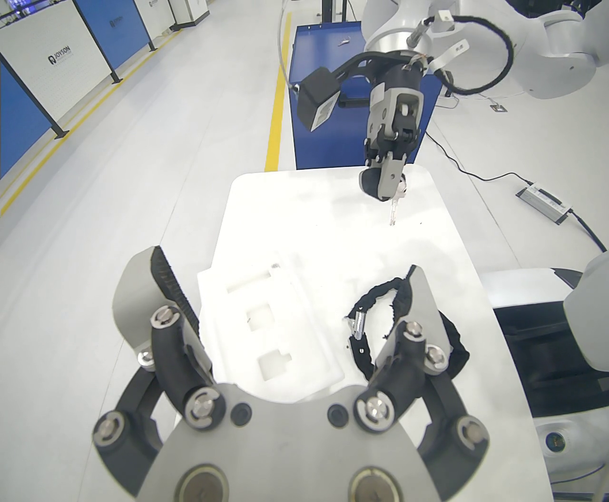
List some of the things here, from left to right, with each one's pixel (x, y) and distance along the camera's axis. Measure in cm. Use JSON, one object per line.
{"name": "white foam tray", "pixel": [260, 333], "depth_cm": 42.4}
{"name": "blue partition panel", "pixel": [338, 142], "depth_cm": 71.2}

